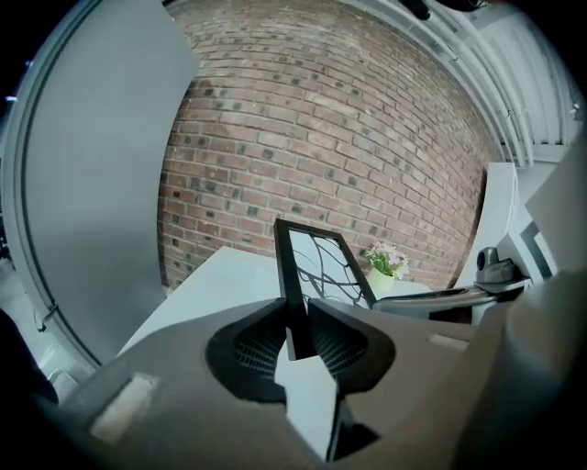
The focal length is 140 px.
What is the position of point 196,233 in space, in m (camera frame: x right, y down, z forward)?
(-0.436, 0.002, 0.539)

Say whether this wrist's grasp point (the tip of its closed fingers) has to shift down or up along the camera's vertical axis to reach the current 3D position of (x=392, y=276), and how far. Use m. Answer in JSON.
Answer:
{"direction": "down", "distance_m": 0.128}

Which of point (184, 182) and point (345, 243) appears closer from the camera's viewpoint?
point (345, 243)

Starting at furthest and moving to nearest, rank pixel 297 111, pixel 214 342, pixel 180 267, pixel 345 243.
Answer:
pixel 180 267
pixel 297 111
pixel 345 243
pixel 214 342

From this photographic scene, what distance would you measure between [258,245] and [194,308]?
36.3 centimetres

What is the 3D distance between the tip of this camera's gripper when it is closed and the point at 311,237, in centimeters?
6.9

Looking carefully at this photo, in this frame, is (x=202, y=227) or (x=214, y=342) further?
(x=202, y=227)

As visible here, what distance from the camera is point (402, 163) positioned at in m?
0.52

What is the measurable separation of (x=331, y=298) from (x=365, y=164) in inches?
23.18

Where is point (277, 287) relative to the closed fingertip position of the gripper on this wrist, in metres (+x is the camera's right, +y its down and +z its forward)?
(-0.062, 0.111, 0.288)

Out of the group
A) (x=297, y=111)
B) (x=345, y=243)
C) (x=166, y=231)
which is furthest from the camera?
(x=166, y=231)

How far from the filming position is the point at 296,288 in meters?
0.12

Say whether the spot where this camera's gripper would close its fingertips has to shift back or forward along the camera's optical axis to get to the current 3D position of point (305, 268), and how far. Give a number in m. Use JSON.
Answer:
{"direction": "forward", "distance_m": 0.023}

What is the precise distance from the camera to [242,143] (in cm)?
45.8

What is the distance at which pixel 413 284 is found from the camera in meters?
0.68

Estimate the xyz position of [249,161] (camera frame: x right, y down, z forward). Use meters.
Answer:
(-0.176, -0.275, 0.480)

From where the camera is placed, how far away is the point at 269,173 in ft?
1.64

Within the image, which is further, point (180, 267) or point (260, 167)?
point (180, 267)

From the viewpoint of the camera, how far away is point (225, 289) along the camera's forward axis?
32.3 cm

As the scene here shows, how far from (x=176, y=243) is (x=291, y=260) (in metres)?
0.70

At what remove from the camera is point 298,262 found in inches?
5.27

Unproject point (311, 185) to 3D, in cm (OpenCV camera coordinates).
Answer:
(6.3, -18.6, 52.6)

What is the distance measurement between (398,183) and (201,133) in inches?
35.11

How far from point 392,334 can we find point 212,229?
25.11 inches

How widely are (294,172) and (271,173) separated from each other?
91 mm

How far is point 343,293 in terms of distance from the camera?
0.435 ft

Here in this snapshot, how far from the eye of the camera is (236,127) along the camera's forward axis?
1.428ft
